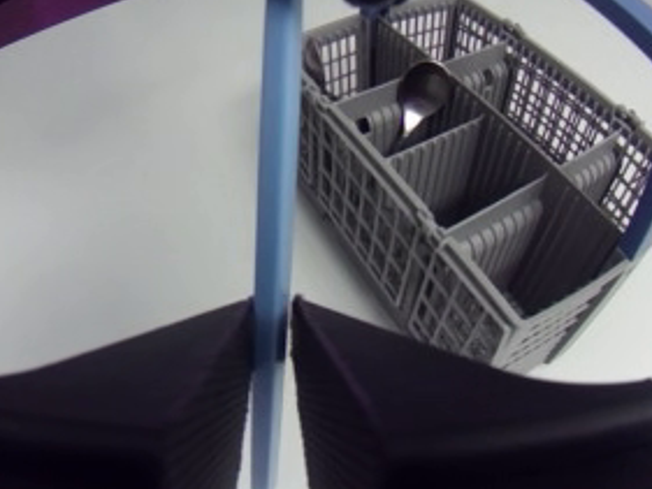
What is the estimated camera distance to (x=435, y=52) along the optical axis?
1.228 ft

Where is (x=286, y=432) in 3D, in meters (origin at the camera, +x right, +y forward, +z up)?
(-0.020, 0.281, -0.105)

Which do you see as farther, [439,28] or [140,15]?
[140,15]

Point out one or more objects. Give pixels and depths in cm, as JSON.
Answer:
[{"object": "shiny metal spoon", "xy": [423, 86], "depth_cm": 28.1}, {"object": "blue stick", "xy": [281, 130], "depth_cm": 8.9}]

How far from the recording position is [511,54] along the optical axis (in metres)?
0.321

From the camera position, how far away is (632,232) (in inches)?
7.73

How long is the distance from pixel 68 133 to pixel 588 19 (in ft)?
1.931

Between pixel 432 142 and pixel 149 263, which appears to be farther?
pixel 149 263

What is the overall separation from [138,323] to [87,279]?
0.184 feet

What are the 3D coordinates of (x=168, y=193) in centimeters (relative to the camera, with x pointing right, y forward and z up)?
(-12.1, 39.1, 3.8)

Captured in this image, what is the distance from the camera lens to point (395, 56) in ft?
1.060

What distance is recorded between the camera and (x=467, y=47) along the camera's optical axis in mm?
369

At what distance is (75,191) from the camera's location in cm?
39.4

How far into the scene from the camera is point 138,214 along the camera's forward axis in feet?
1.242

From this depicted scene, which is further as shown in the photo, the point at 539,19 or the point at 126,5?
the point at 126,5

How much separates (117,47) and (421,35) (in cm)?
34.5

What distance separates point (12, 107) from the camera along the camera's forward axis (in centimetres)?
46.1

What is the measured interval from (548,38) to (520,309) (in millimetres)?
357
